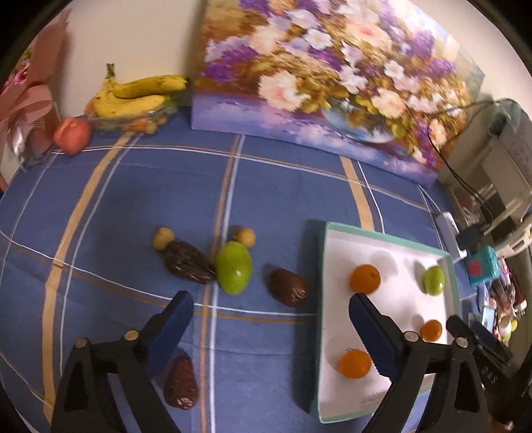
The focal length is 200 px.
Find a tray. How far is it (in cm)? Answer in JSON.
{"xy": [401, 262], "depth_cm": 27.1}
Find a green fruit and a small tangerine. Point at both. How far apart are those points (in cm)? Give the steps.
Green fruit: at (233, 260), depth ~ 18.9 cm
Small tangerine: at (364, 280), depth ~ 21.1 cm
Offset across the image ~ 14.6 cm
Depth offset = 21.1 - 18.9 = 2.2 cm
Distance = sqrt(offset across the image**2 + depth offset**2) = sqrt(14.6**2 + 2.2**2) = 14.8 cm
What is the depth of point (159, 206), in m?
0.233
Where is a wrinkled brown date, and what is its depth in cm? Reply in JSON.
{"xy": [185, 260], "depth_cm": 18.6}
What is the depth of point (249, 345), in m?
0.183
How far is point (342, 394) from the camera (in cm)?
16.7
